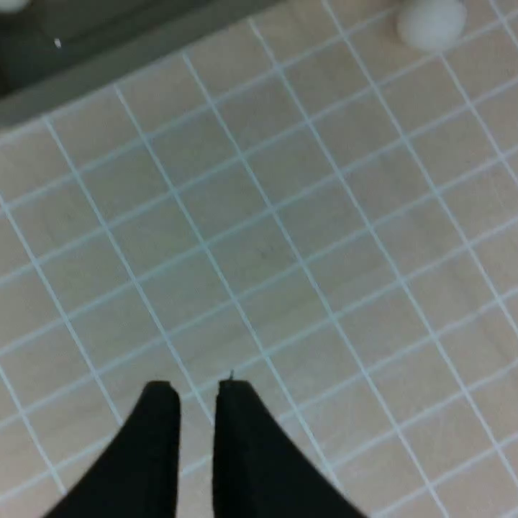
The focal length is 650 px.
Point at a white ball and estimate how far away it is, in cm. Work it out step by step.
Location: (427, 34)
Opposite edges: (397, 26), (464, 26)
Span in the image = 464 - 397 = 67 px
Physical span ≈ 4.0 cm
Distance = focal length * physical span / span in the image = 650 * 4.0 / 67 = 38.8 cm
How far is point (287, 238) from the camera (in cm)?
40.2
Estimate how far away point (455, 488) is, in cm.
39.4
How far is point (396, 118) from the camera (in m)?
0.412
